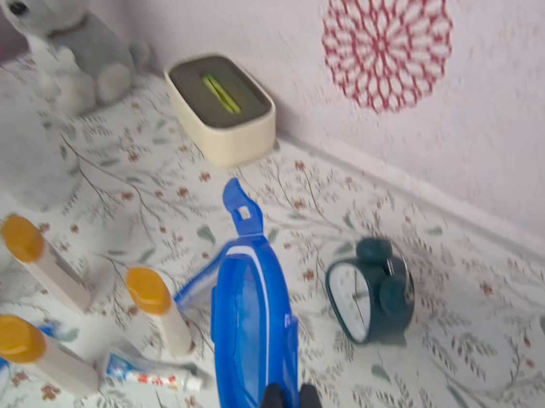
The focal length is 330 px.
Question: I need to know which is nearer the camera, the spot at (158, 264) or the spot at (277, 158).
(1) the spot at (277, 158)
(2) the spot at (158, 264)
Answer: 2

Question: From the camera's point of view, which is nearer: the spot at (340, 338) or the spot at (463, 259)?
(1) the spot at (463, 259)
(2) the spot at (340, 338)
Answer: 2

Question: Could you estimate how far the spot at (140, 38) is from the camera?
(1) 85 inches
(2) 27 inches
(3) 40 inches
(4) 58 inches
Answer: 2

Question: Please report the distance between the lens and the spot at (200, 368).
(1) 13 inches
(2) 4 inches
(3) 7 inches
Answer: 1

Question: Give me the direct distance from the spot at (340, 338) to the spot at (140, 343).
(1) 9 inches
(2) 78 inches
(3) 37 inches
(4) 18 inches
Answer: 1

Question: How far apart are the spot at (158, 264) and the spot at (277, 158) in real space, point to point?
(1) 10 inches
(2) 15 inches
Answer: 1

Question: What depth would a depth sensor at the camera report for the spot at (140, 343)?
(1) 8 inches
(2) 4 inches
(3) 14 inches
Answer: 3

